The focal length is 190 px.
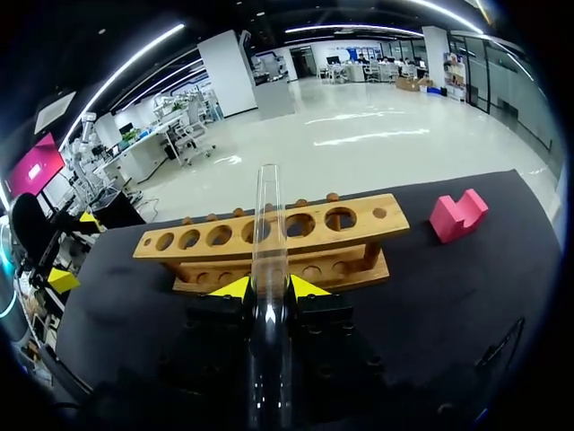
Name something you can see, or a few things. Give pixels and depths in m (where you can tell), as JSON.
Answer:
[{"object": "wooden rack", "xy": [359, 221], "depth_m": 0.115}, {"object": "clear glass test tube", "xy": [267, 224]}, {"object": "pink notched block", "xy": [457, 215]}]

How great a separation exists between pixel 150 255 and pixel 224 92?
16.403 ft

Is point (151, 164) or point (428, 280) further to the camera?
point (151, 164)

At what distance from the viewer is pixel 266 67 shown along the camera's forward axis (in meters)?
4.623

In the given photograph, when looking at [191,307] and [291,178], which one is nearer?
[191,307]

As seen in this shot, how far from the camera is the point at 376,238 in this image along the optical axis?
0.351 feet

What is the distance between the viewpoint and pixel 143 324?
0.168 metres

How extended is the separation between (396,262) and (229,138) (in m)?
3.384

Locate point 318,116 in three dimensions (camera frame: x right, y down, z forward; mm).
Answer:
(748, -1592, 2925)

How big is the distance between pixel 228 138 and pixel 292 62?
4208 millimetres

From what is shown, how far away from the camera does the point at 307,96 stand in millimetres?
4026

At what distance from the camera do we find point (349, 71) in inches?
174.71

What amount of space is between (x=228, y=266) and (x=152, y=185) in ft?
10.330

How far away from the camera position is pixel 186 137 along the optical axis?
2632 mm

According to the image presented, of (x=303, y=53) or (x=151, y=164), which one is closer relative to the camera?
(x=151, y=164)

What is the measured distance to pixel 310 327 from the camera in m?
0.066

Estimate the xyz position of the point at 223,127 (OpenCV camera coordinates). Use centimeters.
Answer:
(-115.3, -181.8, 387.9)

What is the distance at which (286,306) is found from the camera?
87 millimetres
